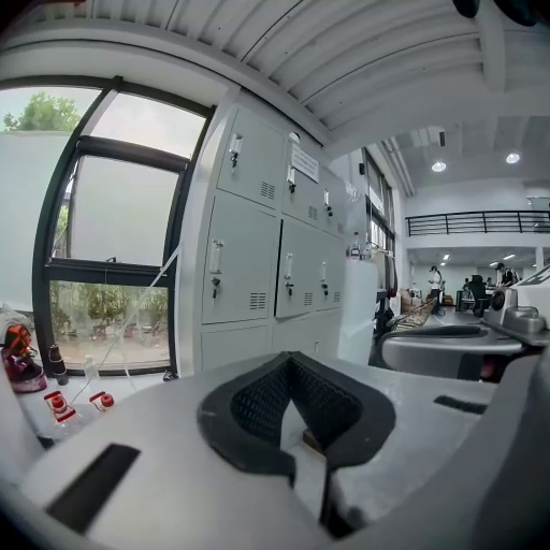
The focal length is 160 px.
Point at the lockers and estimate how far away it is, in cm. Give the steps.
Location: (248, 247)
Edge pixels: (234, 320), (247, 201)
Size in pixels = sqrt((247 - 234)^2 + (320 - 201)^2) = 120 px
Actual size: about 43.2 cm
Distance = focal length * actual size / size in pixels = 160 * 43.2 / 120 = 57.6 cm
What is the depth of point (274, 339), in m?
0.661
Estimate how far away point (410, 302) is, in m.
4.038
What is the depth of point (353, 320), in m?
1.060
